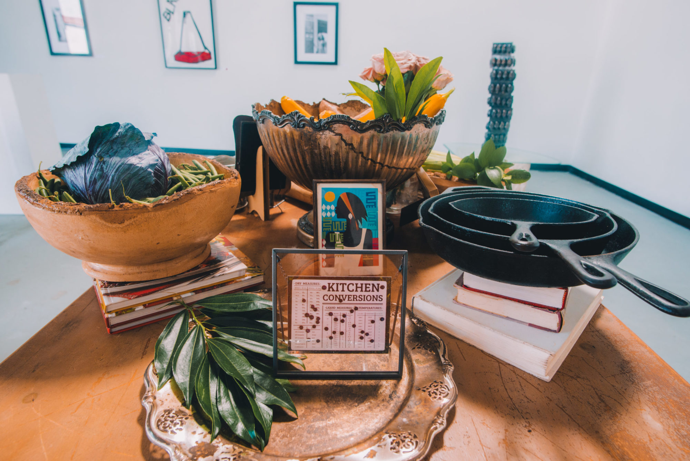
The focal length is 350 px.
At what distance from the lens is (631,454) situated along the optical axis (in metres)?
0.34

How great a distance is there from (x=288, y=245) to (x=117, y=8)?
169 inches

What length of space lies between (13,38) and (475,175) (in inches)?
206

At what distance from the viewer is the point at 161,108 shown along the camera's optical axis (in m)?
3.87

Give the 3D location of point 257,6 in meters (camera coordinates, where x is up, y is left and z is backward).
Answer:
(2.24, 0.88, -3.46)

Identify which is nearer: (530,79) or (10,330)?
(10,330)

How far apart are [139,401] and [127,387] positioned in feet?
0.11

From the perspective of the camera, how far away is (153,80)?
3.77 metres

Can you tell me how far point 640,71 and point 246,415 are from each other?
3634 millimetres

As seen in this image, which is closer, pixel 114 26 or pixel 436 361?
pixel 436 361

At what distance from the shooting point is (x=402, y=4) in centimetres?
339

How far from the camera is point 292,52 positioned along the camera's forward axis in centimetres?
362

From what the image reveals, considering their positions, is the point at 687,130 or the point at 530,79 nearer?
the point at 687,130

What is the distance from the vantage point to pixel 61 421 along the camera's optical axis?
1.19 ft

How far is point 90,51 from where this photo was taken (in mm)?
3756

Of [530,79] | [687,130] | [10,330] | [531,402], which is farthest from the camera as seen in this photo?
[530,79]

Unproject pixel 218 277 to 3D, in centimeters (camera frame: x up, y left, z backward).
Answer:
(-7, 20, -54)

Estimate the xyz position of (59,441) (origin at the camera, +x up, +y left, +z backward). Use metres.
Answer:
(-0.21, 0.28, -0.34)

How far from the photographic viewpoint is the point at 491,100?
106 inches

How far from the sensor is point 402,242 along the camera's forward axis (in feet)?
2.55

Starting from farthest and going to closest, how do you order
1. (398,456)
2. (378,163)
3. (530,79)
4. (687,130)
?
1. (530,79)
2. (687,130)
3. (378,163)
4. (398,456)

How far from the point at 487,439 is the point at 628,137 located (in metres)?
3.36

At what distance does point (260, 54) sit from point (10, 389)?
12.7ft
